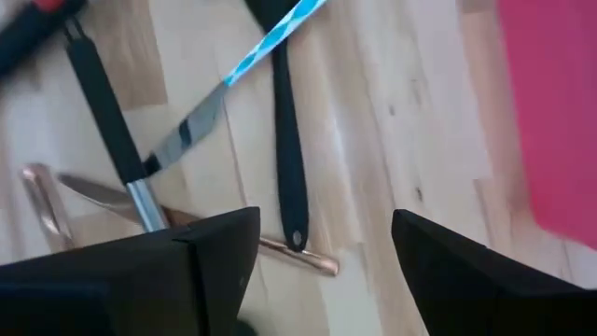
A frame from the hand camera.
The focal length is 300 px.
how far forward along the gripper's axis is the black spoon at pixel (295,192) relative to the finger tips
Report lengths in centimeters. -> 12.6
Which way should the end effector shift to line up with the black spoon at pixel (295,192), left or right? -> left
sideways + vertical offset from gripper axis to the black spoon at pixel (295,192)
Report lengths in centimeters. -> 1.3 left, 4.8 down
